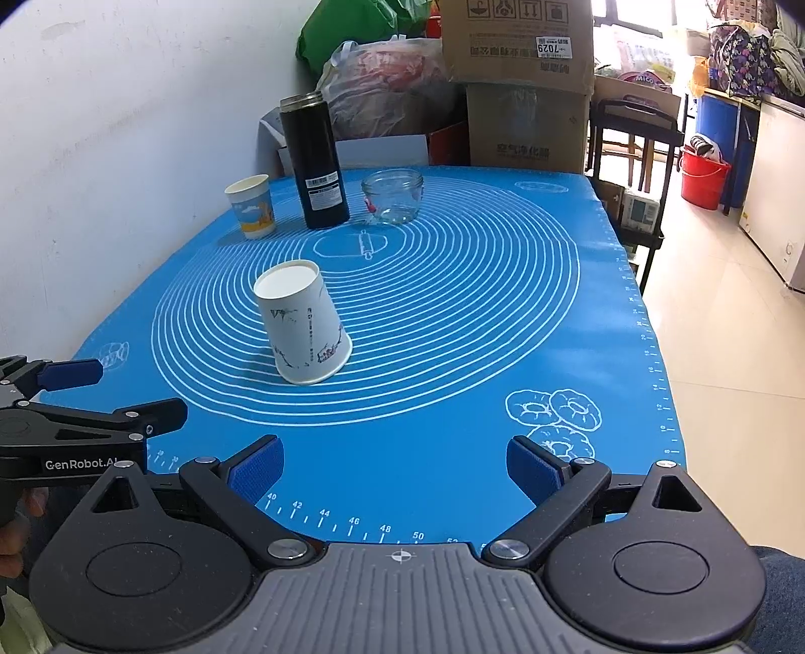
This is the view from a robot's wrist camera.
The white paper cup at x=311, y=346 is approximately 54mm in width.
End to end, the white paper cup at x=311, y=346 spans about 97mm.
